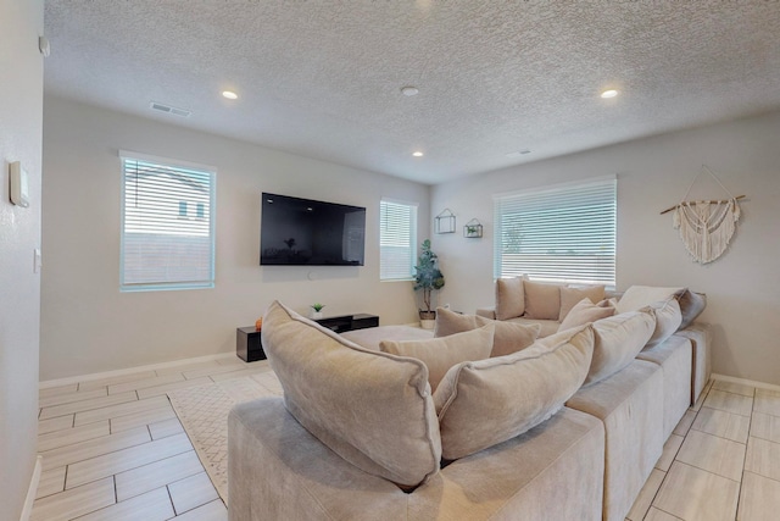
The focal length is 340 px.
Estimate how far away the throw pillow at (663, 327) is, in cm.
216.4
